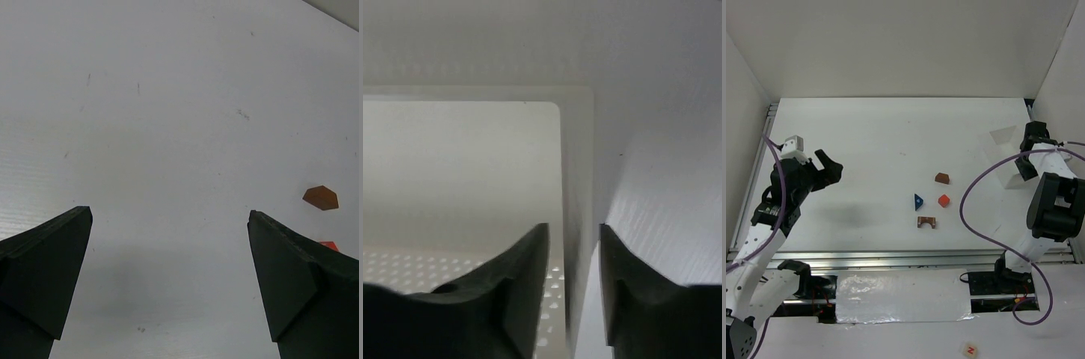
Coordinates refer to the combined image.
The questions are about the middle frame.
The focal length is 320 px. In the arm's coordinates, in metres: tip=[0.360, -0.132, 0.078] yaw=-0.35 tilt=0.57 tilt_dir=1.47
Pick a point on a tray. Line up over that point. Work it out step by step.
Tray: at (578, 162)
Where the gripper would land: (592, 191)
Offset right in the image ≈ -0.009 m
Offset up in the image ≈ 0.019 m
Image right, in the arm's axes = (cos(yaw), sin(yaw)) = (cos(-0.35), sin(-0.35)) = (0.939, -0.343)
Image up, in the arm's axes = (-sin(yaw), cos(yaw)) = (0.343, 0.939)
Move = offset right × image right + offset up × image up = -0.009 × (0.939, -0.343) + 0.019 × (0.343, 0.939) = (-0.002, 0.021) m
New position = tip + move = (0.360, -0.132) + (-0.002, 0.021) = (0.358, -0.111) m
Distance to move = √((-0.002)² + 0.021²) = 0.021 m
Already lined up (within 0.02 m)? 0.021 ≥ 0.02, so no
